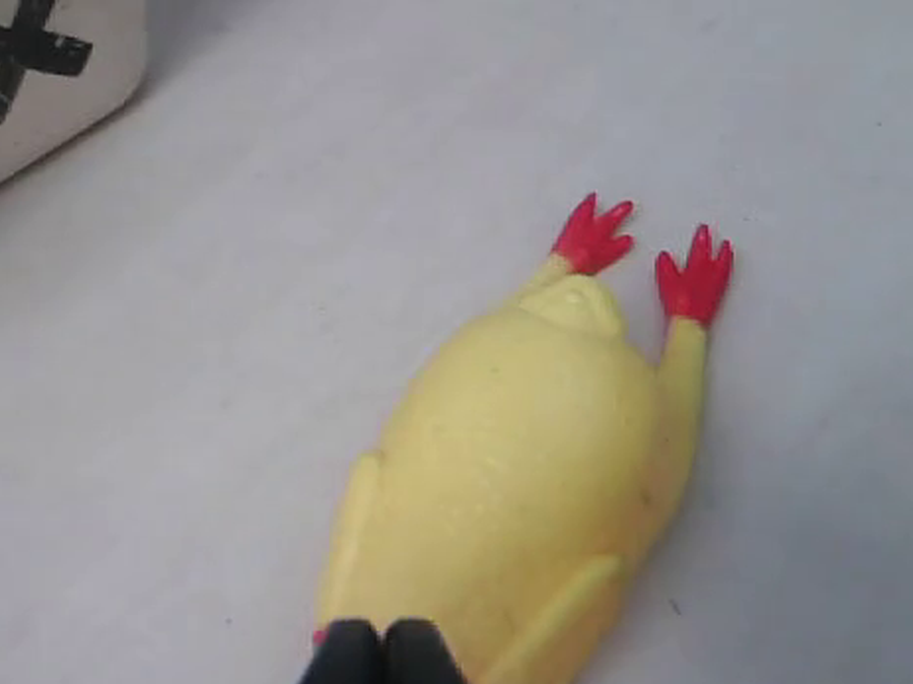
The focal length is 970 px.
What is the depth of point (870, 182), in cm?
40.7
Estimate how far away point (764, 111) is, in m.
0.432
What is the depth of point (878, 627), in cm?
29.6
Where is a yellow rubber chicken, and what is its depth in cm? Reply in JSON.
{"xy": [523, 481], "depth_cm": 24.5}
